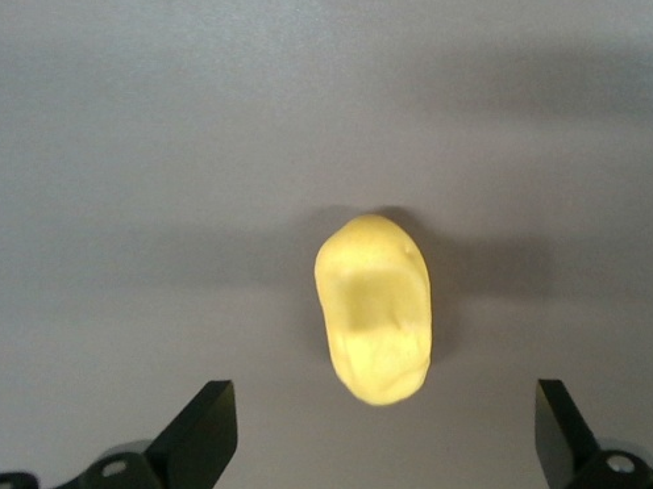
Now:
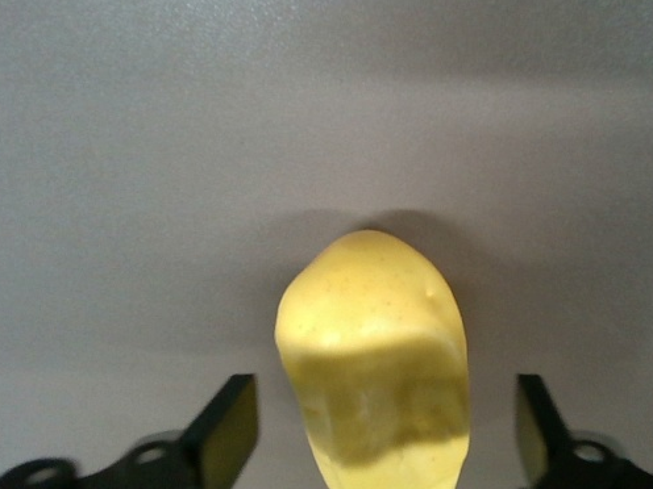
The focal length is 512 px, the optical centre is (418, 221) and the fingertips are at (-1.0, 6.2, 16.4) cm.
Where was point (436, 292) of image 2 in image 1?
[411, 250]
